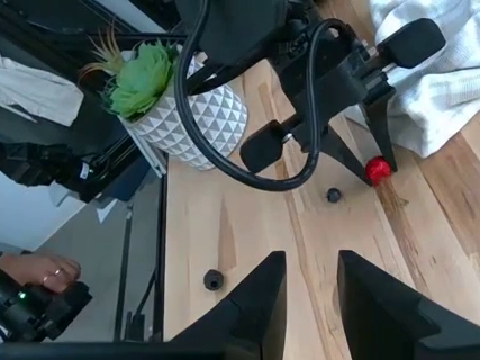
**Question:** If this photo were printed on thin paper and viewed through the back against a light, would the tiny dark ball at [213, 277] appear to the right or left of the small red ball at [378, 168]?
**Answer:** right

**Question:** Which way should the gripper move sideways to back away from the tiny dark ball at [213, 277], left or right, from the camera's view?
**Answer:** right

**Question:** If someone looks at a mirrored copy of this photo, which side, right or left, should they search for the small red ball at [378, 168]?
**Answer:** left

